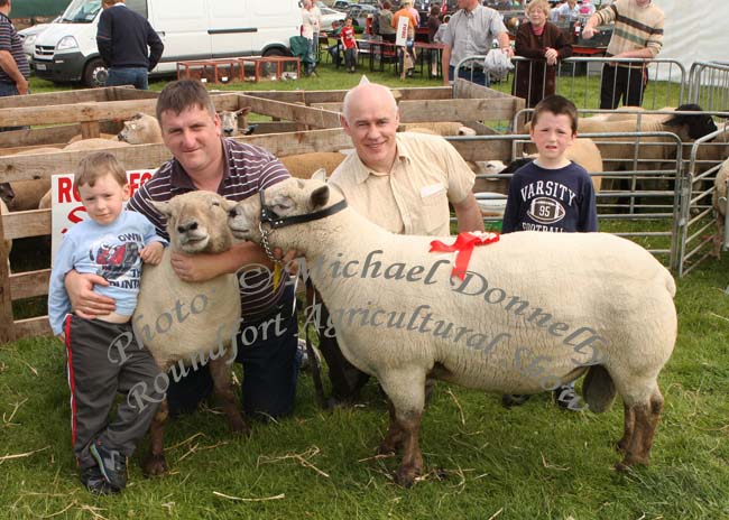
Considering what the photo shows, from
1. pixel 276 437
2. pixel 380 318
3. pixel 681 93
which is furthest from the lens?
pixel 681 93

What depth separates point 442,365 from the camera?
3.16 metres

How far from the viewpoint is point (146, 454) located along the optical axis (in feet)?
11.8

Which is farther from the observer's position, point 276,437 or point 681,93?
point 681,93

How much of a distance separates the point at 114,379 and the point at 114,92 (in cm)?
642

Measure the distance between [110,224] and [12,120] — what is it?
14.7 ft

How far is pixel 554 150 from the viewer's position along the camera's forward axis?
12.3ft

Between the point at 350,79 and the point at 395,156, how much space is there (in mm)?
16927

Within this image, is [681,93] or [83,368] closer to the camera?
[83,368]

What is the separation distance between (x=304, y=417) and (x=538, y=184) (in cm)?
171

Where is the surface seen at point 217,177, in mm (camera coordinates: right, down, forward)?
(-700, -391, 3604)

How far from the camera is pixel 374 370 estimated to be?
10.5 ft

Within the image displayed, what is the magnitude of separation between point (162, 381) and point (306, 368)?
4.76 ft

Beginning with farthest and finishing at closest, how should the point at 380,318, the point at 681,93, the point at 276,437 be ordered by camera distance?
the point at 681,93 → the point at 276,437 → the point at 380,318

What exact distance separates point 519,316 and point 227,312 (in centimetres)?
131

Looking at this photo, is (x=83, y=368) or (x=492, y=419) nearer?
(x=83, y=368)

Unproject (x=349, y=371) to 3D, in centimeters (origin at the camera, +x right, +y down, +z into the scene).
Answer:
(-8, 59, 403)

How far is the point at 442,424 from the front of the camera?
12.6 ft

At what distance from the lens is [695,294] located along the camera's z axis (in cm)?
550

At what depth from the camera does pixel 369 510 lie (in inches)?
124

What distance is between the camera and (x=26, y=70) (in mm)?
9031

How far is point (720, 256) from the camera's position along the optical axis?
6.31 m

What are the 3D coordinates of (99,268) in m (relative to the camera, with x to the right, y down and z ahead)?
(-1.14, 0.04, 3.27)
